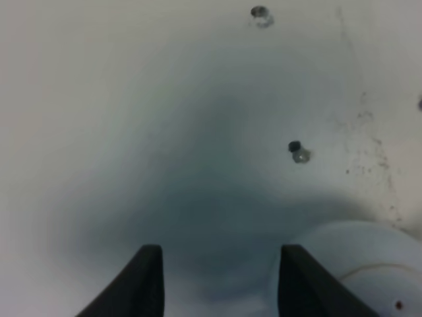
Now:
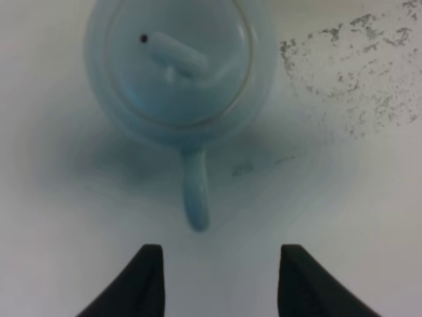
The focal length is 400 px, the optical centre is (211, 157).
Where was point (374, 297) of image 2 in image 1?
out of view
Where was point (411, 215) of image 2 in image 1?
out of view
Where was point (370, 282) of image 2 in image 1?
out of view
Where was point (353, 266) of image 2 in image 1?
out of view
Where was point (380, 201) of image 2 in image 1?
out of view
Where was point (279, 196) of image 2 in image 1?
out of view
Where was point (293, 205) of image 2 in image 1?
out of view
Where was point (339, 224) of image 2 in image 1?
out of view
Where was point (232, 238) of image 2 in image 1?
out of view
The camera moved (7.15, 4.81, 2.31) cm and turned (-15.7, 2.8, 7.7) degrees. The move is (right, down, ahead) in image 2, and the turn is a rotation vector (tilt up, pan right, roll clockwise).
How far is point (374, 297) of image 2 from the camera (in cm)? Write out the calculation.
Match in image 1: out of view, so can't triangulate
Estimated depth: about 22.8 cm
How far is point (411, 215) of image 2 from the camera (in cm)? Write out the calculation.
Match in image 1: out of view, so can't triangulate
Estimated depth: about 21.8 cm
